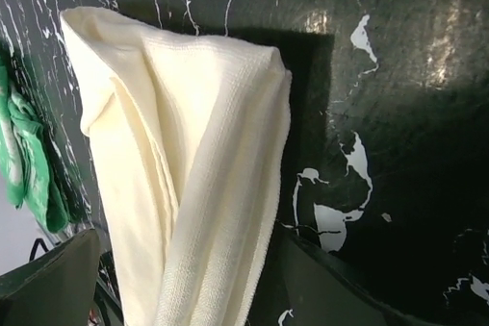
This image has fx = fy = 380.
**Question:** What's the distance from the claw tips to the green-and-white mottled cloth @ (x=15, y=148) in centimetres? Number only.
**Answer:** 43.0

